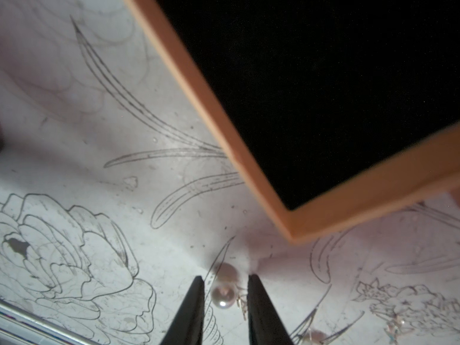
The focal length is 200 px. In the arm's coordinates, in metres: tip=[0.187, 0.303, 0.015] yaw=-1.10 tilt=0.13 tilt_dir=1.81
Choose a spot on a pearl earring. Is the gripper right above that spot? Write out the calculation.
Pearl earring: at (223, 296)
Where the gripper would land: (228, 271)
Gap right in the picture ~ -0.002 m
Gap up in the picture ~ -0.013 m
Picture right, in the arm's axes = (cos(yaw), sin(yaw)) = (cos(-1.10), sin(-1.10)) = (0.454, -0.891)
Picture up, in the arm's axes = (-sin(yaw), cos(yaw)) = (0.891, 0.454)
Move = gap right * picture right + gap up * picture up = -0.002 * (0.454, -0.891) + (-0.013) * (0.891, 0.454) = (-0.012, -0.004) m
Target = tip + move = (0.187, 0.303) + (-0.012, -0.004) = (0.175, 0.299) m
Distance to move = sqrt((-0.012)**2 + (-0.004)**2) = 0.013 m
Lined up (within 0.02 m)? 0.013 < 0.02, so yes
